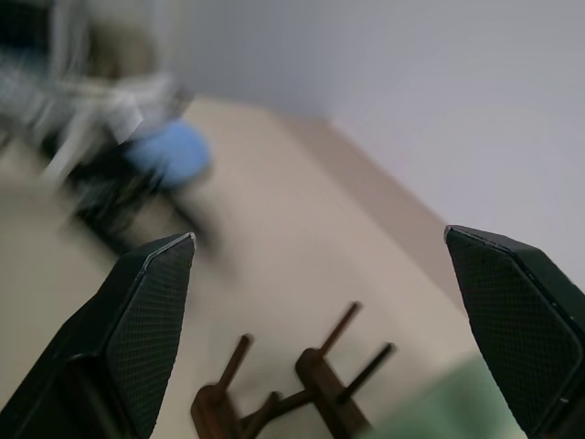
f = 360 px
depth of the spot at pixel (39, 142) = 24.1 centimeters
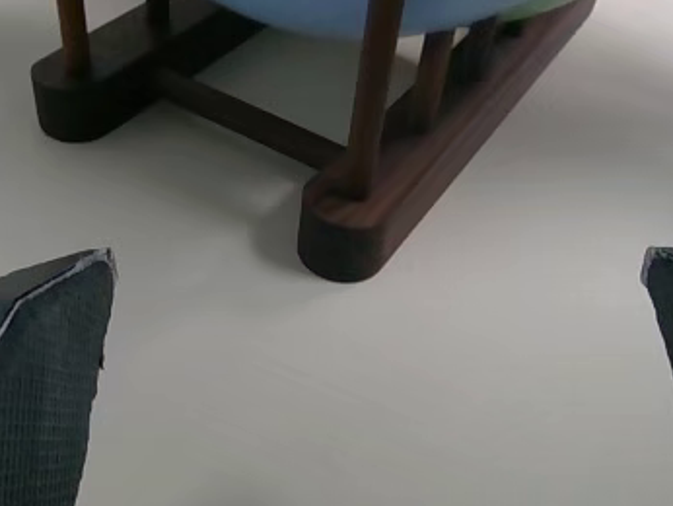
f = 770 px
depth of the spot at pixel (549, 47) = 27.8 centimeters
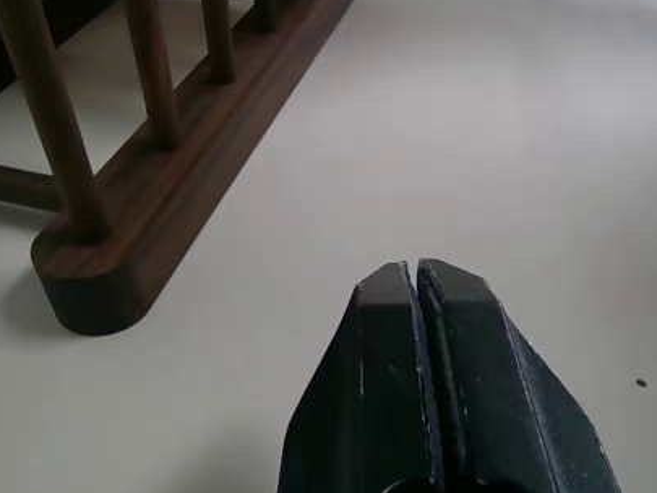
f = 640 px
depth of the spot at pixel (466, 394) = 6.5 centimeters
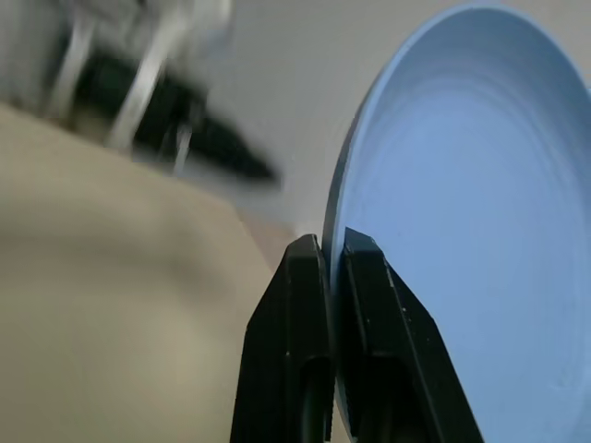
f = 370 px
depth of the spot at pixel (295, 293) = 6.8 centimeters
